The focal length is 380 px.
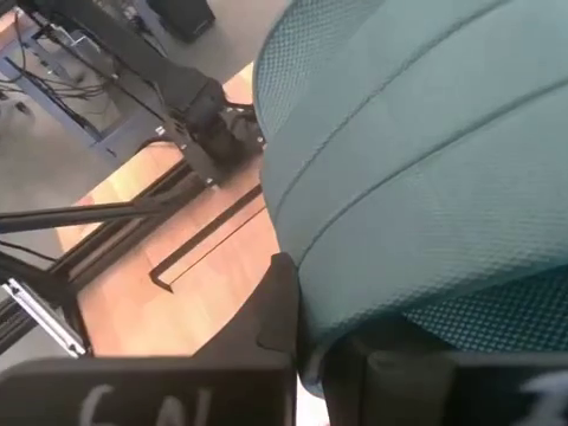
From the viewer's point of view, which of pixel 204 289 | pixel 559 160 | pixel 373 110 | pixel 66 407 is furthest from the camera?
pixel 204 289

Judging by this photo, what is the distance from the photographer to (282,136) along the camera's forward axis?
0.352 ft

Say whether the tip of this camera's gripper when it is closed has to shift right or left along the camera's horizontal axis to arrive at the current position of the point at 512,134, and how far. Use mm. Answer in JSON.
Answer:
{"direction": "right", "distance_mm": 31}

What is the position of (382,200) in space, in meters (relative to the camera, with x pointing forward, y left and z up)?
(0.075, -0.019, 0.002)

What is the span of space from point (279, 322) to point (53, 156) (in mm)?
2456

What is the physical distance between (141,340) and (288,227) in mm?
523

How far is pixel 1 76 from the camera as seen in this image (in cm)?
144.7

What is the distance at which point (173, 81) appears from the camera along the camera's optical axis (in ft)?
1.787

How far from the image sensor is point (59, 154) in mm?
2121

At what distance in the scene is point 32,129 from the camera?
7.668 feet

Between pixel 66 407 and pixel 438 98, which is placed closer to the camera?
pixel 66 407

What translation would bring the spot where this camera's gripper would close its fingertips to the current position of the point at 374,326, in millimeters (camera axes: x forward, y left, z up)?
(-42, -8, -2)

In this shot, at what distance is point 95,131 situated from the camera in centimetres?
184.6

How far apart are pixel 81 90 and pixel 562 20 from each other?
234.5 cm

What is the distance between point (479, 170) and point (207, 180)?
582 mm

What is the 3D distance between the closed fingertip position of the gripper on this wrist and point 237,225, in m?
0.487

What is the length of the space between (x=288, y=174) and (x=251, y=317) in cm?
4.5

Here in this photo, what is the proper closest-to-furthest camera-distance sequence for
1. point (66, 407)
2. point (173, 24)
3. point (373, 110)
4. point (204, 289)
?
point (66, 407), point (373, 110), point (204, 289), point (173, 24)

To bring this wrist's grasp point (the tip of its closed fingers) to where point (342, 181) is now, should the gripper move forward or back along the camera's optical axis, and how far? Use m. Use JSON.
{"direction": "back", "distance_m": 0.026}

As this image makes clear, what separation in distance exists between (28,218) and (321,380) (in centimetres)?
53.4

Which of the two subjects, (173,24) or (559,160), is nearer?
(559,160)

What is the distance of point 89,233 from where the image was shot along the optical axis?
64.8 centimetres

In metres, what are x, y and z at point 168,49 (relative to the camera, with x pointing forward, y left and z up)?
(2.311, 0.703, 0.997)

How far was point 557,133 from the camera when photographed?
0.062 m

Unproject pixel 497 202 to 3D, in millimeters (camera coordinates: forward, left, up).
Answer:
(63, -34, 2)

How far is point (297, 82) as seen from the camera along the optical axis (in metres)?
0.114

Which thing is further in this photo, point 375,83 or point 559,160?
point 375,83
